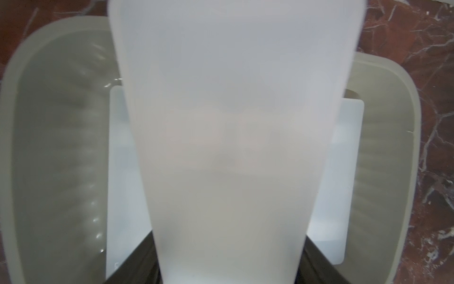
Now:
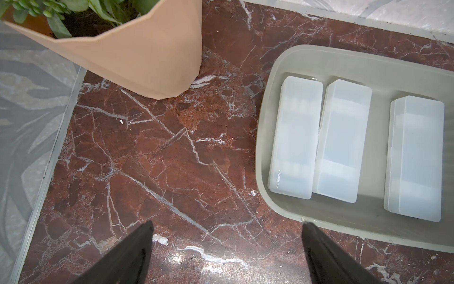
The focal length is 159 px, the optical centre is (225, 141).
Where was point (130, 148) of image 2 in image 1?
out of view
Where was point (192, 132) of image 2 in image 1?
out of view
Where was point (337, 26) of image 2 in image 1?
out of view
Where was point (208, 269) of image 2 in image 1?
out of view
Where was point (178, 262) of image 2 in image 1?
out of view
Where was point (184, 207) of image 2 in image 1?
out of view
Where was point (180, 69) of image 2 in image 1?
out of view
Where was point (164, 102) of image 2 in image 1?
out of view
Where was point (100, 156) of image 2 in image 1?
out of view
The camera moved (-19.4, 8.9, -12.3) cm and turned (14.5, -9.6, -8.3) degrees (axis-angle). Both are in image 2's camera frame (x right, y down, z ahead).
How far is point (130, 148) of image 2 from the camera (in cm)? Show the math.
Same point in image 1: out of view, so can't triangulate
Depth ≈ 30.0 cm
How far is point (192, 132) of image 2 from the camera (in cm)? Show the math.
Same point in image 1: out of view, so can't triangulate
Depth ≈ 30.4 cm
